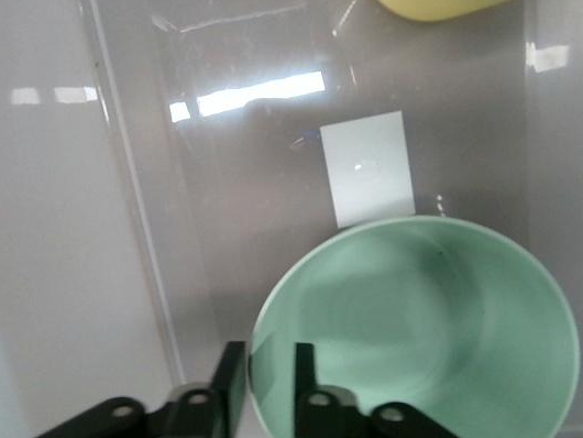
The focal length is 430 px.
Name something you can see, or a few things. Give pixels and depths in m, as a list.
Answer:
- mint-green bowl (424,339): 0.203 m
- small white label (367,168): 0.187 m

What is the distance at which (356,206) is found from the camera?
192 millimetres

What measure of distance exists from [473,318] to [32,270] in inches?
8.39

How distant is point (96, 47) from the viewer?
7.19 inches

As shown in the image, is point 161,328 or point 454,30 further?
point 161,328

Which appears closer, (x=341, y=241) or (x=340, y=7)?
(x=340, y=7)

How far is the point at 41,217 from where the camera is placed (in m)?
0.20

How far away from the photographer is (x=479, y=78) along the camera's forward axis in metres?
0.18

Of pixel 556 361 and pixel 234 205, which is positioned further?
pixel 234 205

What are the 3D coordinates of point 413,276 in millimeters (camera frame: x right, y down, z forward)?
(56, 27, 197)

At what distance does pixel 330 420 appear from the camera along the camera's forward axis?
0.11m

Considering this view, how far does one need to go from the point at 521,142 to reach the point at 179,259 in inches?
6.35

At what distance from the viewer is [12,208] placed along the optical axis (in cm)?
20.1

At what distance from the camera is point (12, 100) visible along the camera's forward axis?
0.621 ft

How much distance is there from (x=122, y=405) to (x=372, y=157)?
0.436 ft

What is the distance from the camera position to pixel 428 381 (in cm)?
20.8

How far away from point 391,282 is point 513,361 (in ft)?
0.20

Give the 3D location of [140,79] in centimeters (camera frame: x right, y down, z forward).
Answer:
(-6.6, -6.0, 18.5)
